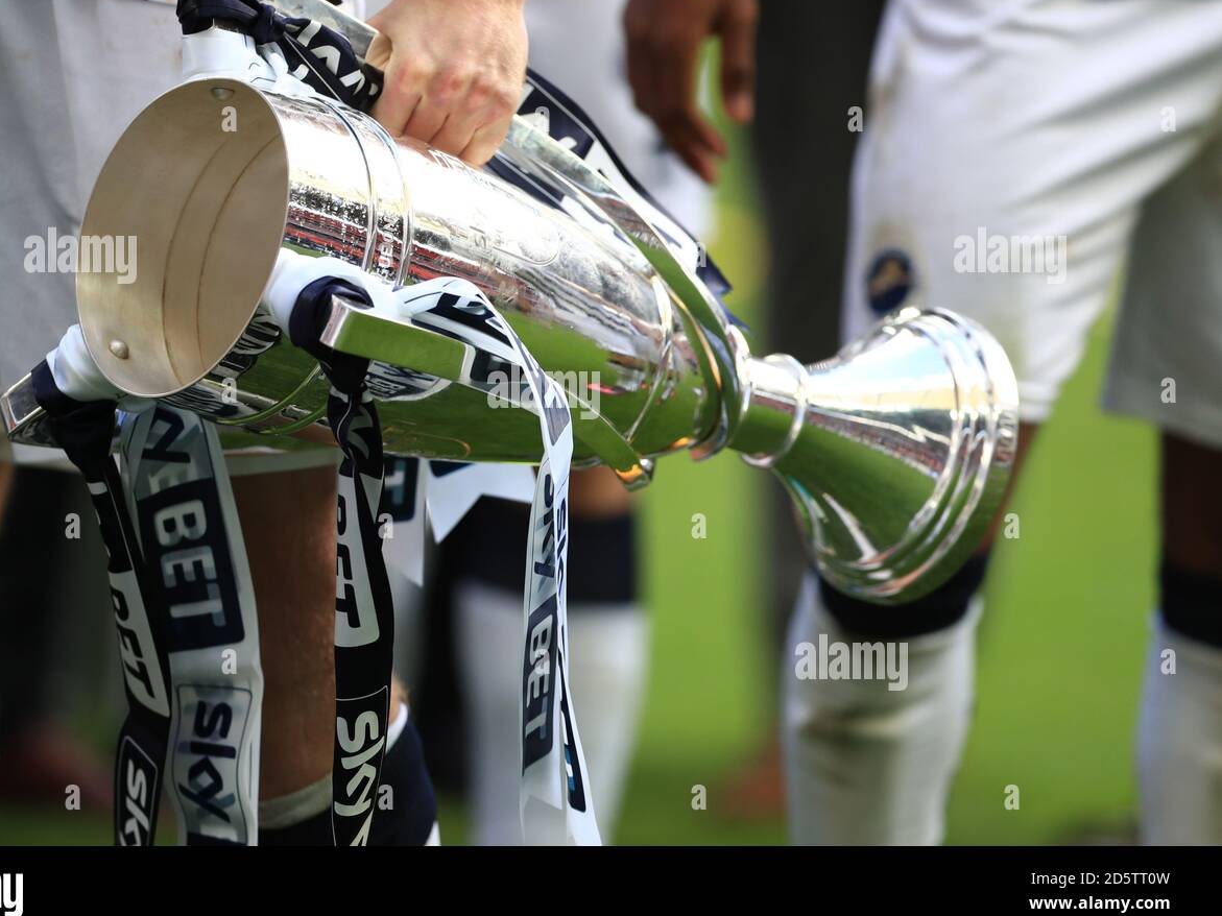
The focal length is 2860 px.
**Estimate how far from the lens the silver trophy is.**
1.43m

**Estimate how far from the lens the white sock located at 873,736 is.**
1.91m

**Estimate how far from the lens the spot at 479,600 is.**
2.07m

